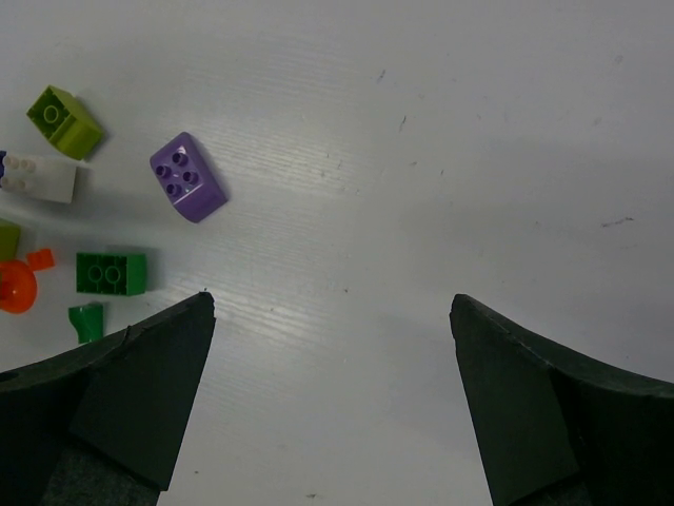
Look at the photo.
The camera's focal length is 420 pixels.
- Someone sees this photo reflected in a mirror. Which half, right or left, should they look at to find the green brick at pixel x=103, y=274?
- Right.
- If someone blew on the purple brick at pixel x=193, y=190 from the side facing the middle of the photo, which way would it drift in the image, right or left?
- Left.
